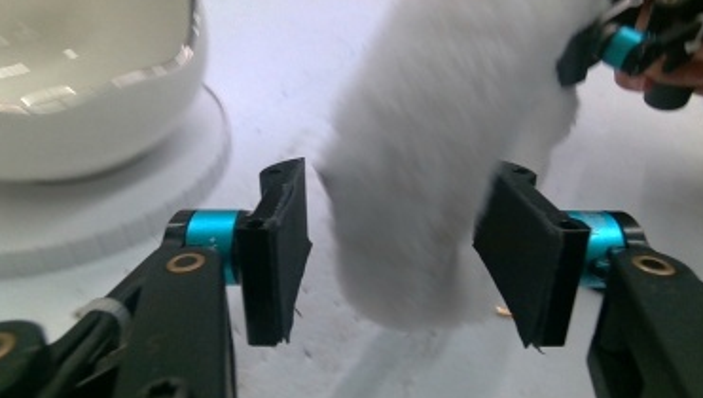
How far back from the lens is the surface at (146, 88)?
A. 0.284 m
B. 0.092 m
C. 0.161 m
D. 0.498 m
Answer: C.
distance camera the surface at (658, 177)
A. 0.292 m
B. 0.463 m
Answer: A.
How far does the camera sit from the surface at (99, 243)?
A. 0.296 m
B. 0.177 m
Answer: B.
At what distance from the camera does the surface at (425, 160) appear?
A. 0.205 m
B. 0.398 m
C. 0.770 m
D. 0.106 m
Answer: D.
Work out how far the surface at (298, 97) is from the camera's viewpoint.
A. 0.198 m
B. 0.300 m
C. 0.130 m
D. 0.086 m
Answer: B.
Camera distance of the surface at (630, 226)?
A. 0.044 m
B. 0.027 m
C. 0.016 m
D. 0.072 m
Answer: D.
How far does the camera sit from the surface at (270, 205)?
A. 0.183 m
B. 0.088 m
Answer: B.
